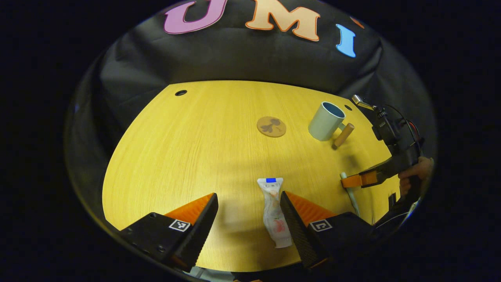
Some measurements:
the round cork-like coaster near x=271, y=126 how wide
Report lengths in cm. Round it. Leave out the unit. 8
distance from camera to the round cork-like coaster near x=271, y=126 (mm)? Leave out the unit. 331
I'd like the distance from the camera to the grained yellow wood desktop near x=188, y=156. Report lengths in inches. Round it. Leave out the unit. 10
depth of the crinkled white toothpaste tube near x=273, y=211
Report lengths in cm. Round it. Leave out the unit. 17
